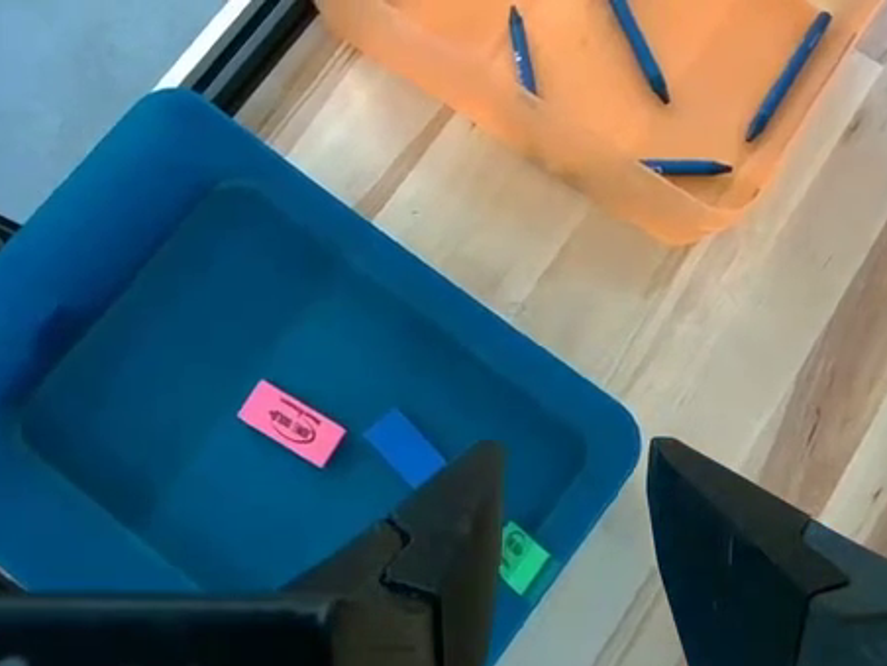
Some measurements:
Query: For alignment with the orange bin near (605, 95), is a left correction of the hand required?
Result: Nope
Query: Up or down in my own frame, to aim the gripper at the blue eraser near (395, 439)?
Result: In the end effector's frame, the vertical direction toward the blue eraser near (395, 439) is down.
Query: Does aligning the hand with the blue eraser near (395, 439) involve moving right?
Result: Nope
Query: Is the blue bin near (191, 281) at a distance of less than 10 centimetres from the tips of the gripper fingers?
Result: Nope
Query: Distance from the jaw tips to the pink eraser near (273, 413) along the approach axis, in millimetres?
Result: 176 millimetres more.
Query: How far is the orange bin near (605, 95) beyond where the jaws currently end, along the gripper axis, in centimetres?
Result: Approx. 27.4 centimetres.
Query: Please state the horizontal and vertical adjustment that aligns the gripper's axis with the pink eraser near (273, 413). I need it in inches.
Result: To line the gripper up with the pink eraser near (273, 413) in its own frame, it should move 5.2 inches to the left and 2.8 inches down.
